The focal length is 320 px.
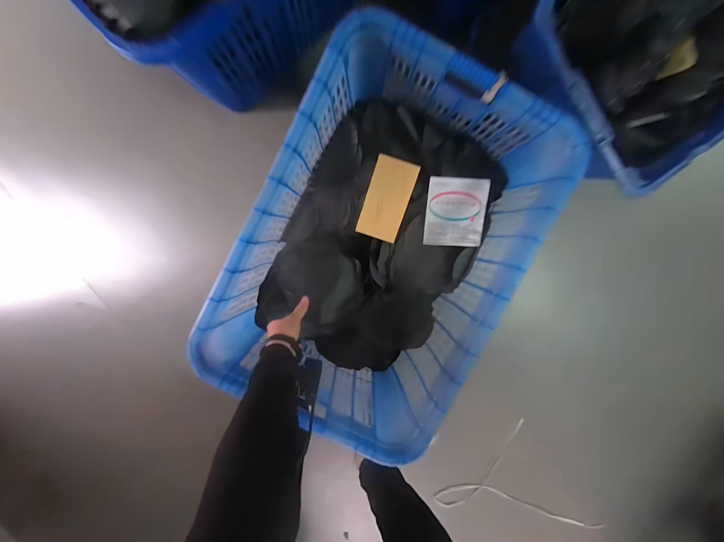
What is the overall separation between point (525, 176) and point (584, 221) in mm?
1024

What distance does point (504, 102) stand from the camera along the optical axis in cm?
59.2

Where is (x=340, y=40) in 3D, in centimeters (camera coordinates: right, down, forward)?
(-3.7, -39.4, 54.9)

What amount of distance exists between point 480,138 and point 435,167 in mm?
137

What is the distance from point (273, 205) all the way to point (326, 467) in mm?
998

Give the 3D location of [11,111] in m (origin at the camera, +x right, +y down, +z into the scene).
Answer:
(-1.376, -0.627, 1.260)

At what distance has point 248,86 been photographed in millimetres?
829

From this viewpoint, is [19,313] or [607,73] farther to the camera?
[19,313]

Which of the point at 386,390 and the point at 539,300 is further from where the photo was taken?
the point at 539,300

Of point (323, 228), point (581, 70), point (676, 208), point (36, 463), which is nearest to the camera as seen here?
point (581, 70)

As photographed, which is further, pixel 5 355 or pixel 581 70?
pixel 5 355

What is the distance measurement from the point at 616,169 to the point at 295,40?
30.41 inches

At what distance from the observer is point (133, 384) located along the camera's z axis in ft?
5.11

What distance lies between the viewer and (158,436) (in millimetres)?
1594

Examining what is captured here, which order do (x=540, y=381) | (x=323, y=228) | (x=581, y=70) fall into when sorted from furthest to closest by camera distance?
(x=540, y=381)
(x=323, y=228)
(x=581, y=70)

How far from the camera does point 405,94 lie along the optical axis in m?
0.72

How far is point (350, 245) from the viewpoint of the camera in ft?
2.75

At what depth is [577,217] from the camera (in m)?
1.54

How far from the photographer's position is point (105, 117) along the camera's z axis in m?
1.48

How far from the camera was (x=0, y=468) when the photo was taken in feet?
3.85

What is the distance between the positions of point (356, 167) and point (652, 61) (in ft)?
1.98

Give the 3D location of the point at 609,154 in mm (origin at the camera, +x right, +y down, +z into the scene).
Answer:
(490, -231, 637)

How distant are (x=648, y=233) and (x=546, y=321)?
582mm
